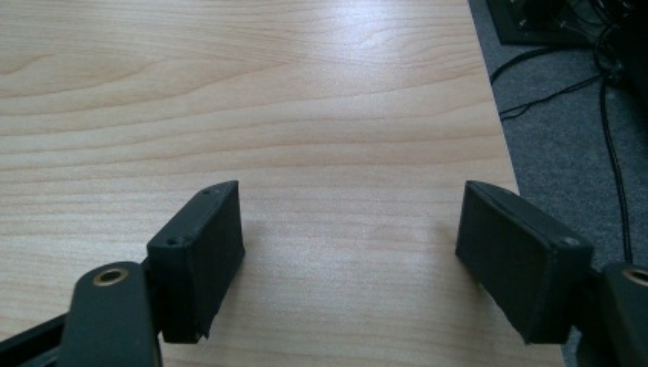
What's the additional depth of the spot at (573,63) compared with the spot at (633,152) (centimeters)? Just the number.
19.1
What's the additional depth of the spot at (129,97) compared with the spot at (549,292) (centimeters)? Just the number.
7.5
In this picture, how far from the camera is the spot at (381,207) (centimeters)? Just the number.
11.4
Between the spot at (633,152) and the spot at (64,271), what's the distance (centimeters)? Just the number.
133.0
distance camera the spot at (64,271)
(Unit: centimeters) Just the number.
10.3
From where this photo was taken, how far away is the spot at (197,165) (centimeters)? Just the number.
12.2
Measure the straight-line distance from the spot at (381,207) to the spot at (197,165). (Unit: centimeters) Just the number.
6.8
